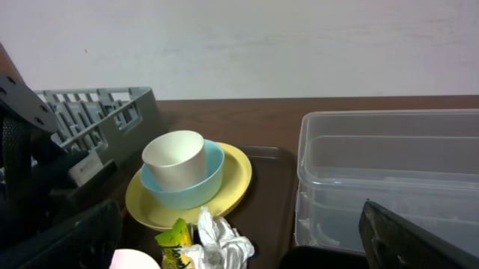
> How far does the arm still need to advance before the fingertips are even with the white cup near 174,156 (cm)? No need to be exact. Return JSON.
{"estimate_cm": 21}
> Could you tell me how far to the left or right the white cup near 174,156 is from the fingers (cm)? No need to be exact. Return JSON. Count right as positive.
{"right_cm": -9}
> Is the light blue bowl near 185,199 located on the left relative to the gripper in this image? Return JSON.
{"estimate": true}
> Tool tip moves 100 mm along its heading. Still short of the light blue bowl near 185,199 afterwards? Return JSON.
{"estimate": true}
